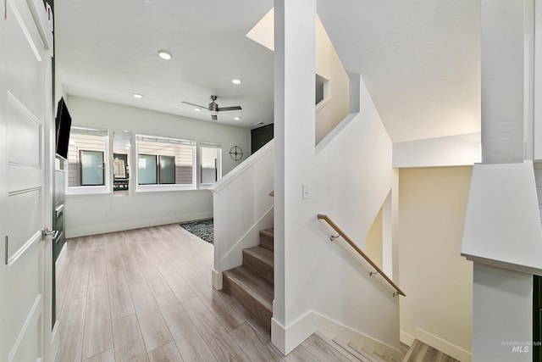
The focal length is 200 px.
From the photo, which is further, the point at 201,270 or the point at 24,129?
the point at 201,270

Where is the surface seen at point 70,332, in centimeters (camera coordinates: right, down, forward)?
(-162, 122, 163)

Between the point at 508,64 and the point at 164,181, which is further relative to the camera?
the point at 164,181

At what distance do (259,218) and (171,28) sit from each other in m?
2.35

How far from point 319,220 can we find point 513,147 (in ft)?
3.87

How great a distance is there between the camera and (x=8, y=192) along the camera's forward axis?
0.72 meters

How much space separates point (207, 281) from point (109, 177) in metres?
3.59

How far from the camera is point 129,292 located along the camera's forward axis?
2213 mm

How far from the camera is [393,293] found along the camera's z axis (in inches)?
106

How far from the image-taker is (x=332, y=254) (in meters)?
1.84

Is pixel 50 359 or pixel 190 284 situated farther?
pixel 190 284

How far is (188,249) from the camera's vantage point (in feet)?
11.3

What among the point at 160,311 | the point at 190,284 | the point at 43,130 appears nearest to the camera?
the point at 43,130

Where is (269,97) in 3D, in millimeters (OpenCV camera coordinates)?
(-26, -1694, 4129)

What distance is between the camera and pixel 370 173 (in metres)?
2.54

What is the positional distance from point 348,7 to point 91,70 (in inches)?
140

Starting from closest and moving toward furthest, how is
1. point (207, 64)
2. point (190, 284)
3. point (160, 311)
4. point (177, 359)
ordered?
point (177, 359) < point (160, 311) < point (190, 284) < point (207, 64)

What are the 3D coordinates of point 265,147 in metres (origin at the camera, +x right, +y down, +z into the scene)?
(-0.07, -0.44, 2.63)

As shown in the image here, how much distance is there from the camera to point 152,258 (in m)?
3.07

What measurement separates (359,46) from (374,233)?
3003mm

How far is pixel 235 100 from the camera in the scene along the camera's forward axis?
14.0 feet

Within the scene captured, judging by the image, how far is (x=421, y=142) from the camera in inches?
106

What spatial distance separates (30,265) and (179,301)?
1.39m
